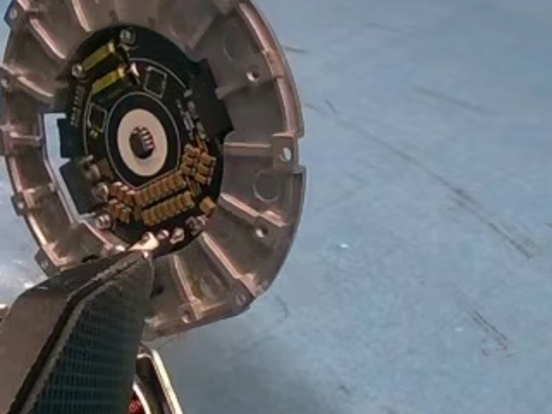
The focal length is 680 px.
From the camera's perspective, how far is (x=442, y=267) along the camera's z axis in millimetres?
237

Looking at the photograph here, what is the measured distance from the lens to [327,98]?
0.335 meters

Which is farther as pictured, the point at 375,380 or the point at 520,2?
the point at 520,2

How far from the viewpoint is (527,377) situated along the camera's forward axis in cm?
19.9

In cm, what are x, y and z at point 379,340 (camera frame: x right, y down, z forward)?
(3.2, 4.2, 21.1)

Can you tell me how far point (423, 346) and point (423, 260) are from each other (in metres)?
0.039

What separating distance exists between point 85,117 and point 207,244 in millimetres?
48

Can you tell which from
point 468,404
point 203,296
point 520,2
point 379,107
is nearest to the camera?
point 203,296

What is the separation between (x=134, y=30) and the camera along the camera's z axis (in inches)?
6.23

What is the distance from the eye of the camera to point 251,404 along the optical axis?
0.195 metres

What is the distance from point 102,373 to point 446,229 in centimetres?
19.1

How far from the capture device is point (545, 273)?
0.233 meters

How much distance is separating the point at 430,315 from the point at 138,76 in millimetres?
121

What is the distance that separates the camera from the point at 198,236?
158 millimetres

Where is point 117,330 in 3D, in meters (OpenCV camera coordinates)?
(-0.021, 0.016, 0.090)

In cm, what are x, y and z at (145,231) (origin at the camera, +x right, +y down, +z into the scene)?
(-3.1, 0.6, 16.6)

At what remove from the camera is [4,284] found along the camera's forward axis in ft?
0.768

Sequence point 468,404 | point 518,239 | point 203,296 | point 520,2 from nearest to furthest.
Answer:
1. point 203,296
2. point 468,404
3. point 518,239
4. point 520,2

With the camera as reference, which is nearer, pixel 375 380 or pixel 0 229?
pixel 375 380

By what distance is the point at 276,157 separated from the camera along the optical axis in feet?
0.464

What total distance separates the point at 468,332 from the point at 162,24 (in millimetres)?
132

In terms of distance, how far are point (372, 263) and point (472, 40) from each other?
20.5 cm

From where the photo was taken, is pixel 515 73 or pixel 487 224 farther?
pixel 515 73
